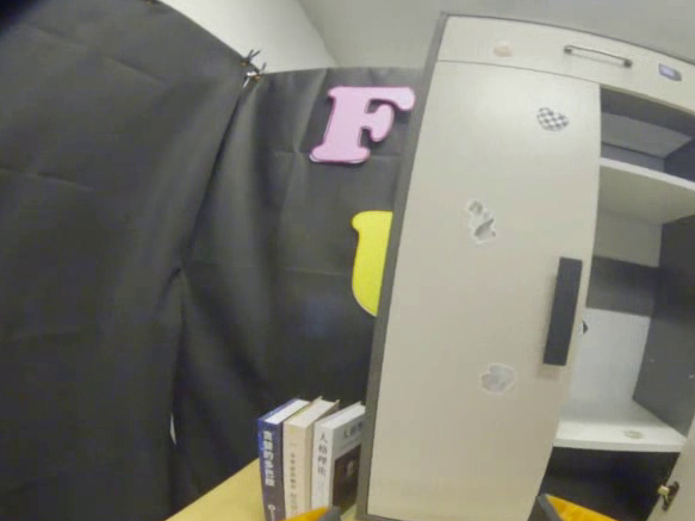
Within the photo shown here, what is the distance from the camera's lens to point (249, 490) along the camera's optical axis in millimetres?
712

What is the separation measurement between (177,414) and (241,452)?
0.252 m

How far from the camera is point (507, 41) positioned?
521 mm

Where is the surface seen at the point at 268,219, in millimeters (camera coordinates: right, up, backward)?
(-244, 144, -1154)

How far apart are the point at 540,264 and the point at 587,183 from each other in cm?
15.5

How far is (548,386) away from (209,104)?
51.90 inches

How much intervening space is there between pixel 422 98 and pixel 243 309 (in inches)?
31.93

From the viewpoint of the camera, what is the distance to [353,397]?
1018 mm

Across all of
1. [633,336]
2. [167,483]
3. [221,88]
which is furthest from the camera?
[221,88]

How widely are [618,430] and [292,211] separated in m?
1.041

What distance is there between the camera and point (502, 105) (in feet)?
1.653

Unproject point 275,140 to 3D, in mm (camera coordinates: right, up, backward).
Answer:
(-253, 455, -1206)

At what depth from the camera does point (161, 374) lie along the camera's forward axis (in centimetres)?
97.2

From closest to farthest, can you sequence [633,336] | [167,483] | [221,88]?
[633,336] → [167,483] → [221,88]

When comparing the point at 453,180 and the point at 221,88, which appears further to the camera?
the point at 221,88

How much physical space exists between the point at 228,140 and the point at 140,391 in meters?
0.904

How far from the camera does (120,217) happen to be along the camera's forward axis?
883mm

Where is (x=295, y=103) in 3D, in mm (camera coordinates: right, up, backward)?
(-211, 626, -1232)

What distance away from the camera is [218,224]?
1128mm

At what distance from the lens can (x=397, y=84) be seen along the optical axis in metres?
1.173

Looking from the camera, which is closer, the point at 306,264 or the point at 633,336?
the point at 633,336

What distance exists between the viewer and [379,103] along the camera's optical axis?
116.5 cm
